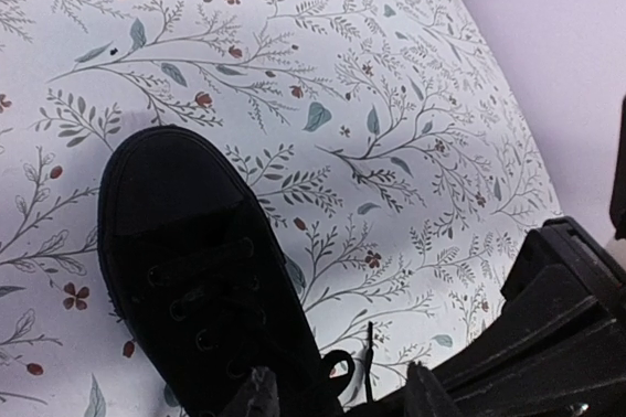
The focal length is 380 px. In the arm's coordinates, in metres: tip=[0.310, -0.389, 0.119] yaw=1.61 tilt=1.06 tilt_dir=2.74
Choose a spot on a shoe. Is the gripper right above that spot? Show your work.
Shoe: pixel (202, 290)
Spot straight below the gripper: (210, 369)
Gap right in the picture ≈ -0.022 m
Gap up in the picture ≈ 0.033 m
Picture right, in the arm's axes = (cos(yaw), sin(yaw)) = (cos(1.61), sin(1.61)) = (-0.039, 0.999)
Picture up, in the arm's axes = (-sin(yaw), cos(yaw)) = (-0.999, -0.039)
Move = gap right × picture right + gap up × picture up = -0.022 × (-0.039, 0.999) + 0.033 × (-0.999, -0.039) = (-0.032, -0.023) m
Target = tip + move = (0.310, -0.389) + (-0.032, -0.023) = (0.278, -0.412) m
Length of the move = √((-0.032)² + (-0.023)²) = 0.039 m
Lined up (within 0.02 m)? 0.039 ≥ 0.02, so no
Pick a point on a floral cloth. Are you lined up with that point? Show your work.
Floral cloth: pixel (325, 56)
Spot straight below the gripper: (210, 369)
Gap right in the picture ≈ 0.062 m
Gap up in the picture ≈ 0.252 m
Picture right, in the arm's axes = (cos(yaw), sin(yaw)) = (cos(1.61), sin(1.61)) = (-0.039, 0.999)
Picture up, in the arm's axes = (-sin(yaw), cos(yaw)) = (-0.999, -0.039)
Move = gap right × picture right + gap up × picture up = 0.062 × (-0.039, 0.999) + 0.252 × (-0.999, -0.039) = (-0.254, 0.052) m
Target = tip + move = (0.310, -0.389) + (-0.254, 0.052) = (0.056, -0.337) m
Length of the move = √((-0.254)² + 0.052²) = 0.259 m
Lined up (within 0.02 m)? 0.259 ≥ 0.02, so no
